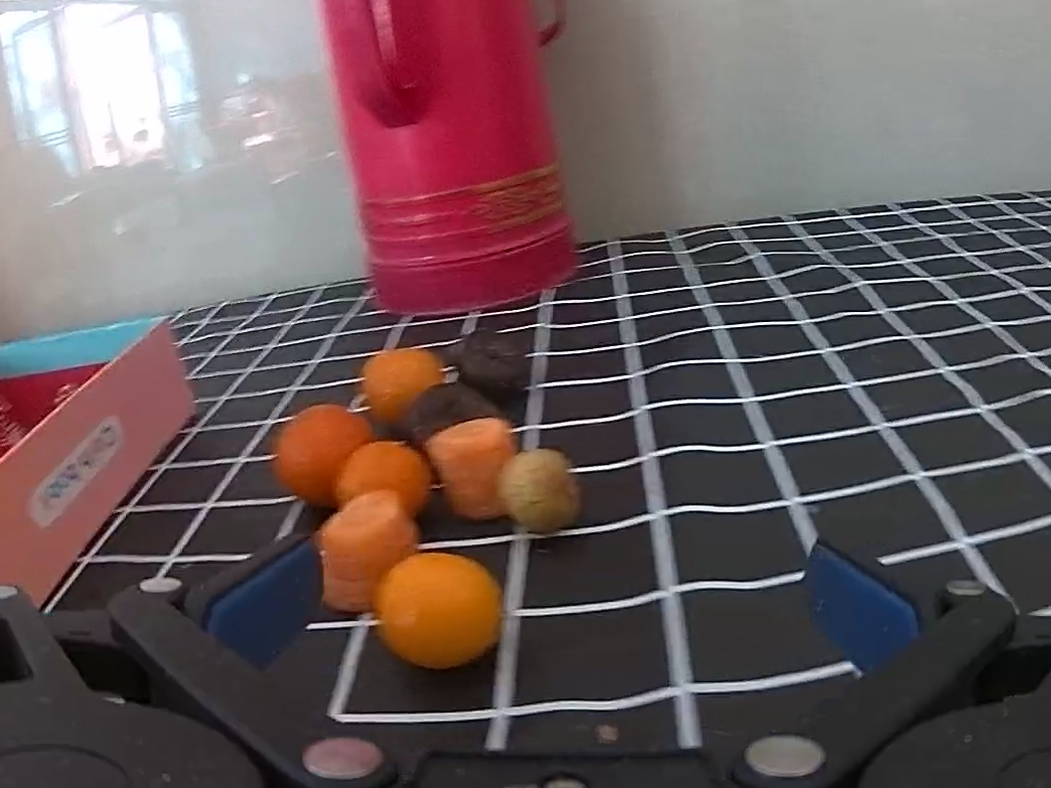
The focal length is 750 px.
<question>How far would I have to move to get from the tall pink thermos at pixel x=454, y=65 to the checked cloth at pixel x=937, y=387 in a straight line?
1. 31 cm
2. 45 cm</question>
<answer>1. 31 cm</answer>
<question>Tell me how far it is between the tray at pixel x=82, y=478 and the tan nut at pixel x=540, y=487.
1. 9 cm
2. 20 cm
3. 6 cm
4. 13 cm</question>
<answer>2. 20 cm</answer>
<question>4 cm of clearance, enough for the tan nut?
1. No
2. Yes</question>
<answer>2. Yes</answer>
